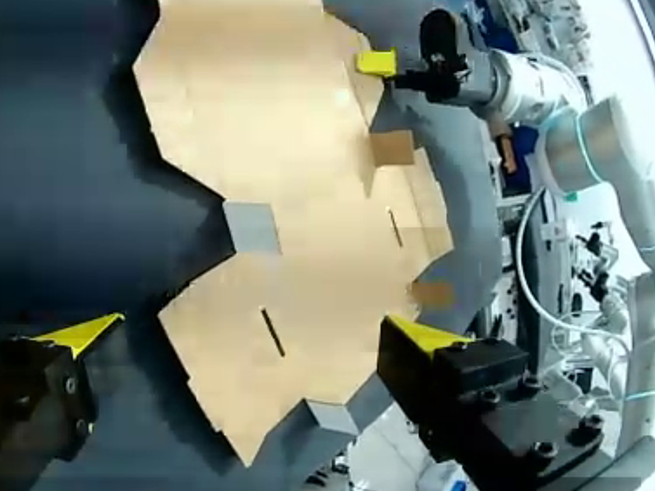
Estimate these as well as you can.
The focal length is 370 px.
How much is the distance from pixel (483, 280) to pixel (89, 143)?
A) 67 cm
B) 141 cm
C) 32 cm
A) 67 cm
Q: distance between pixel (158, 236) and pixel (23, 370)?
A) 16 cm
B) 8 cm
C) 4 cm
A) 16 cm
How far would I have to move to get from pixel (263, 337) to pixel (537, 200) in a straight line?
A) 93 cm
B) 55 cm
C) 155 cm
C) 155 cm
